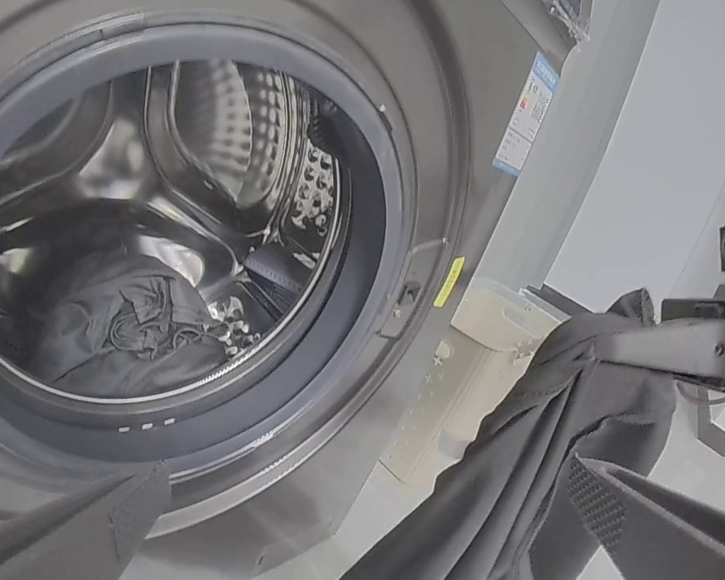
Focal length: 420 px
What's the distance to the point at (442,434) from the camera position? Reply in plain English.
About 76.5 centimeters from the camera.
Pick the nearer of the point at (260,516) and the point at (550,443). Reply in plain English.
Going with the point at (550,443).
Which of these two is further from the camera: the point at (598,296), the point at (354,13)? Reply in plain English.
I'd go with the point at (598,296).
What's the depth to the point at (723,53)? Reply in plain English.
It's roughly 165.4 centimeters from the lens.
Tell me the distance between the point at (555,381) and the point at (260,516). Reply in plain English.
The distance is about 37.9 centimeters.
